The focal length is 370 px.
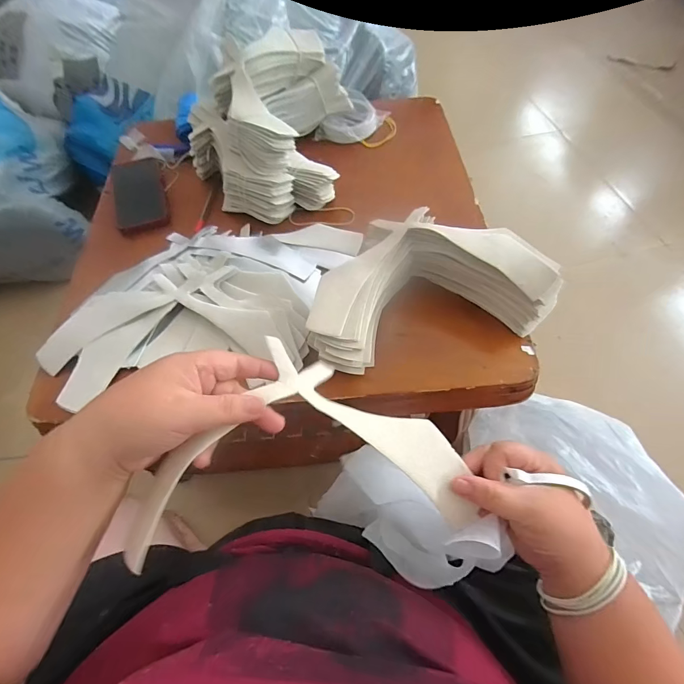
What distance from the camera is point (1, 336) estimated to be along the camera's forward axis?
1058 millimetres

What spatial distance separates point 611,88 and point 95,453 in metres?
2.256

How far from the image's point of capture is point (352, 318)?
1.321 feet

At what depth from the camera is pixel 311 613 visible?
259mm

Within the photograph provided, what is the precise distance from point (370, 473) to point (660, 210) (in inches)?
76.16

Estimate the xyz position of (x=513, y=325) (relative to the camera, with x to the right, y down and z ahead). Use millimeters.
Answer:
(220, -21, 483)

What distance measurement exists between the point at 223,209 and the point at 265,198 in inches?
4.09

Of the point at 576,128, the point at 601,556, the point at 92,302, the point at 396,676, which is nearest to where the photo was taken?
the point at 396,676

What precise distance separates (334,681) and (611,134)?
220.5 centimetres

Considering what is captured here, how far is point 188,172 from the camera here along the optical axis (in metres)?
0.649

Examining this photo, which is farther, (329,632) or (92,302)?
(92,302)

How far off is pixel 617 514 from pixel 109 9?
1.805 m

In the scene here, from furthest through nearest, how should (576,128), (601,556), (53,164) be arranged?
(576,128), (53,164), (601,556)

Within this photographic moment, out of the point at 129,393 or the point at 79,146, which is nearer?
the point at 129,393

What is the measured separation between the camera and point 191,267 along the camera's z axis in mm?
500

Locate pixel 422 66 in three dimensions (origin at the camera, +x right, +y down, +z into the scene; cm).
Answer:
(42.8, -147.2, 200.5)

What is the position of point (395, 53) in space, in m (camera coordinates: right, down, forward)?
(0.158, -0.864, 1.122)

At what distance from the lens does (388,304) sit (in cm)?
51.3

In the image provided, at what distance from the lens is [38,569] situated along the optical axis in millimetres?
237

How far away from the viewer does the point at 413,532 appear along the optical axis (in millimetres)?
390

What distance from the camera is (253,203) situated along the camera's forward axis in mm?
551

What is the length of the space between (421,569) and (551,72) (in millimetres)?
2232

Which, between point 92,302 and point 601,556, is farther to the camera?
point 92,302
